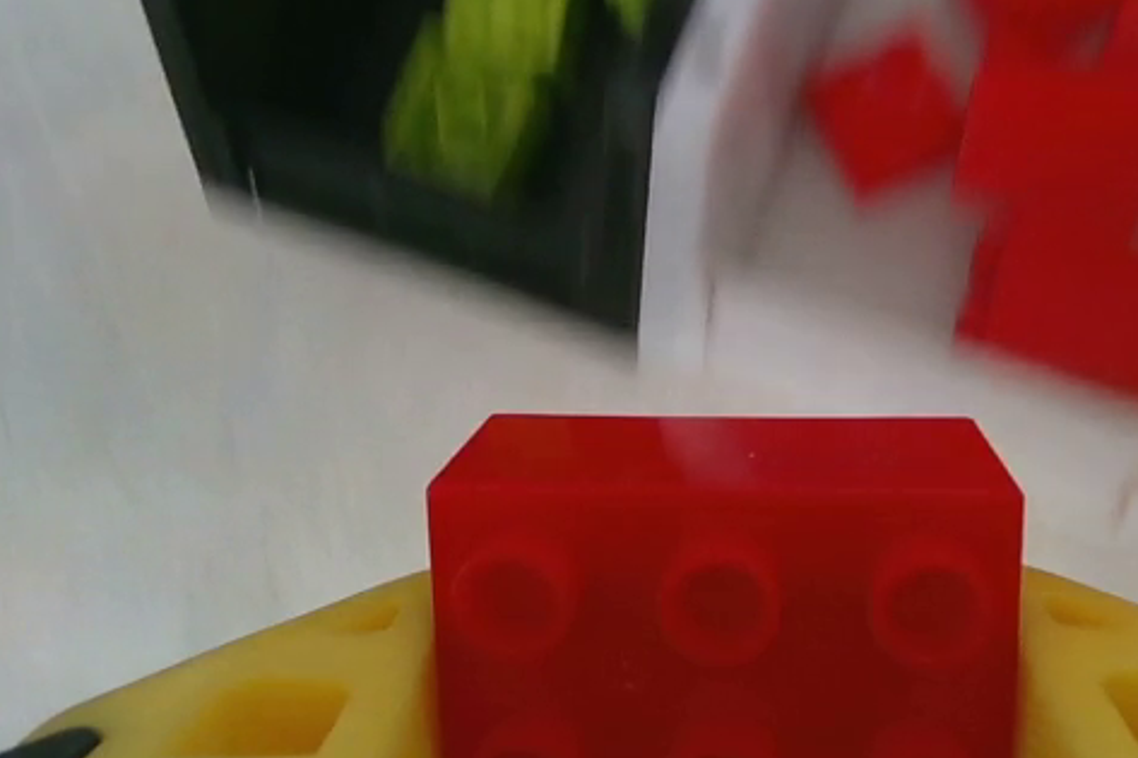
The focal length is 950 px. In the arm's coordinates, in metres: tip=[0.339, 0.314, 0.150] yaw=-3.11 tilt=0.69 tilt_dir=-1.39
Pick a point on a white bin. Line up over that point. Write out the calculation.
White bin: at (744, 121)
Spot straight below the gripper: (723, 624)
Gap right in the image ≈ -0.004 m
Gap up in the image ≈ 0.085 m
Image right, in the arm's axes = (cos(yaw), sin(yaw)) = (cos(-3.11), sin(-3.11)) = (-1.000, -0.032)
Image up, in the arm's axes = (-sin(yaw), cos(yaw)) = (0.032, -1.000)
Move = gap right * image right + gap up * image up = -0.004 * (-1.000, -0.032) + 0.085 * (0.032, -1.000) = (0.007, -0.085) m
Goal = tip + move = (0.339, 0.314) + (0.007, -0.085) = (0.346, 0.229) m
Distance to move = sqrt(0.007^2 + (-0.085)^2) = 0.085 m
Already lined up (within 0.02 m)? 0.085 >= 0.02, so no
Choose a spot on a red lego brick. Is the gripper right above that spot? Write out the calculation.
Red lego brick: at (725, 612)
Spot straight below the gripper: (723, 624)
Gap right in the image ≈ 0.003 m
Gap up in the image ≈ 0.004 m
Image right, in the arm's axes = (cos(yaw), sin(yaw)) = (cos(-3.11), sin(-3.11)) = (-1.000, -0.032)
Image up, in the arm's axes = (-sin(yaw), cos(yaw)) = (0.032, -1.000)
Move = gap right * image right + gap up * image up = 0.003 * (-1.000, -0.032) + 0.004 * (0.032, -1.000) = (-0.003, -0.004) m
Goal = tip + move = (0.339, 0.314) + (-0.003, -0.004) = (0.336, 0.310) m
Distance to move = sqrt((-0.003)^2 + (-0.004)^2) = 0.005 m
Lined up (within 0.02 m)? 0.005 < 0.02, so yes
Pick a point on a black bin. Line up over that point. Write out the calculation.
Black bin: at (313, 3)
Spot straight below the gripper: (723, 624)
Gap right in the image ≈ -0.116 m
Gap up in the image ≈ 0.135 m
Image right, in the arm's axes = (cos(yaw), sin(yaw)) = (cos(-3.11), sin(-3.11)) = (-1.000, -0.032)
Image up, in the arm's axes = (-sin(yaw), cos(yaw)) = (0.032, -1.000)
Move = gap right * image right + gap up * image up = -0.116 * (-1.000, -0.032) + 0.135 * (0.032, -1.000) = (0.120, -0.131) m
Goal = tip + move = (0.339, 0.314) + (0.120, -0.131) = (0.459, 0.183) m
Distance to move = sqrt(0.120^2 + (-0.131)^2) = 0.178 m
Already lined up (within 0.02 m)? 0.178 >= 0.02, so no
